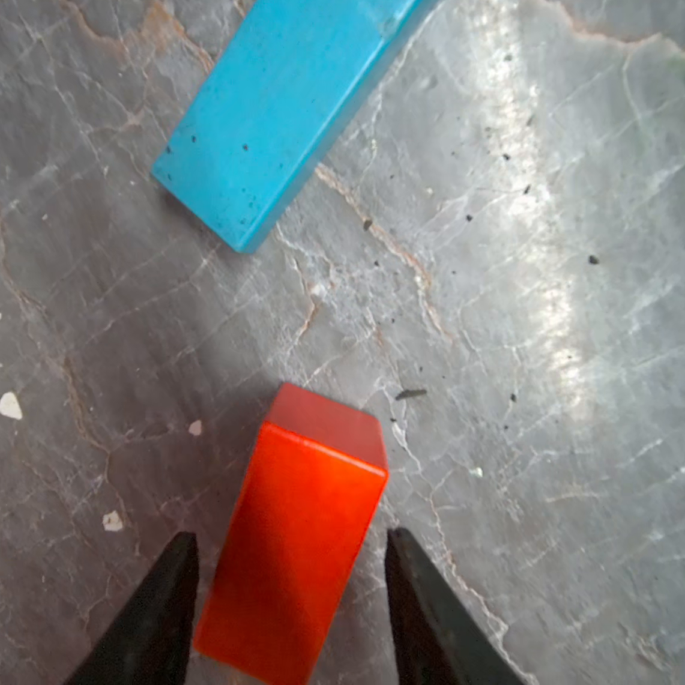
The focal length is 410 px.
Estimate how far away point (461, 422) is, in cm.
11.1
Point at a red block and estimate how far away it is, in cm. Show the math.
Position in the image: (318, 466)
Edges: (233, 515), (354, 563)
Apparent size = √((354 − 233)² + (563 − 515)²) = 130 px
Physical size ≈ 2.8 cm
Distance from the camera = focal length × physical size ÷ apparent size = 410 × 2.8 ÷ 130 = 8.8 cm
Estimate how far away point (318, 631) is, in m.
0.090
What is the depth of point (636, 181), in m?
0.096
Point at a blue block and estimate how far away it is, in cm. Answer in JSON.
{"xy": [326, 28], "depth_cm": 8.8}
